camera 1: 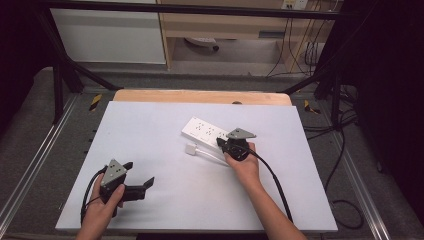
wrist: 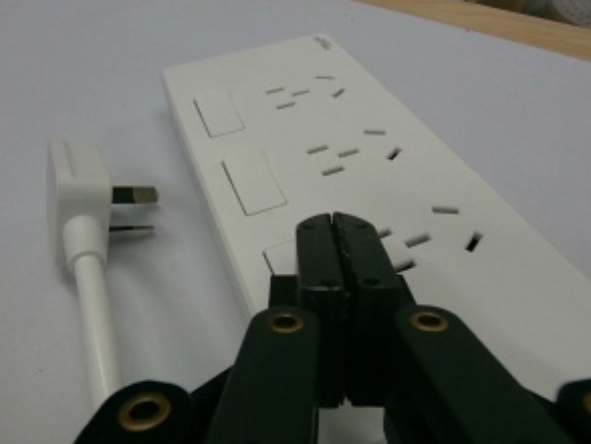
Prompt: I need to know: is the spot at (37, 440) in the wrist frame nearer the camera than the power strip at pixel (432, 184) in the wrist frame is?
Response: yep

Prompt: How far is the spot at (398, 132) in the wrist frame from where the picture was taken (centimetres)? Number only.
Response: 16.1

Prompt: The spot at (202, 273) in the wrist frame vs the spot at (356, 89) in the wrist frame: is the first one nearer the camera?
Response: yep

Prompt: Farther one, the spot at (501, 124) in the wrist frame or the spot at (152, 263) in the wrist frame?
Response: spot at (501, 124) in the wrist frame

